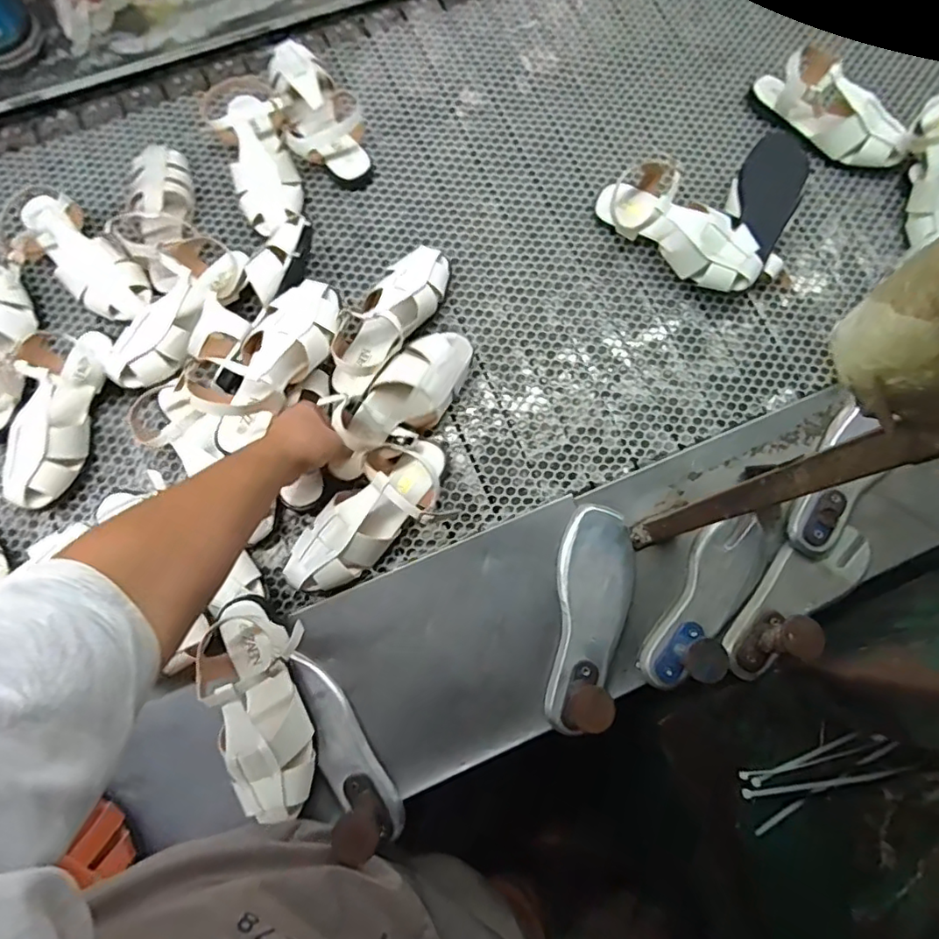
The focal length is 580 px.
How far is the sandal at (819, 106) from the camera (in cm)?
86.5
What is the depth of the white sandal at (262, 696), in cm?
62.7
